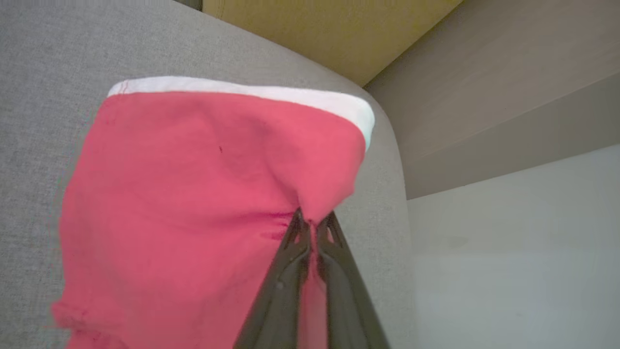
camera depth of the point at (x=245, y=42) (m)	0.267
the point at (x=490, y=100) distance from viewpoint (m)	0.297
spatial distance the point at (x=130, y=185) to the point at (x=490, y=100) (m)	0.387
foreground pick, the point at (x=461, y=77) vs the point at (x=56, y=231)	point at (x=56, y=231)
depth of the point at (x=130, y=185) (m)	0.134
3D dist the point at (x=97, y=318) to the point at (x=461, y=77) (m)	0.456
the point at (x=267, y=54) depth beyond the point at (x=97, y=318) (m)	0.149
